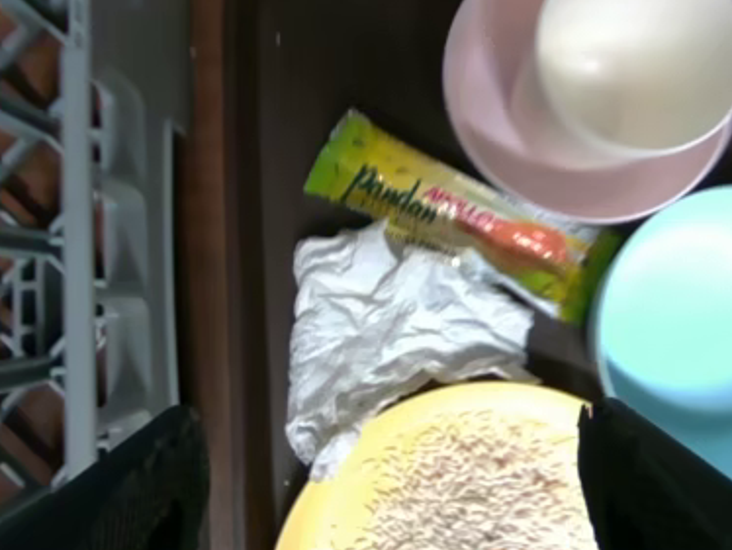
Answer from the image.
Is the large yellow plate at (327, 511) at a distance of less than 12 inches from the tips of the gripper fingers? Answer: Yes.
Please say if the pink saucer at (605, 194) is on the left or right of the tool. Answer: Right.
What's the forward offset of the pink saucer at (605, 194) from the fingertips along the tool axis (inches)? Answer: Roughly 6.2 inches.
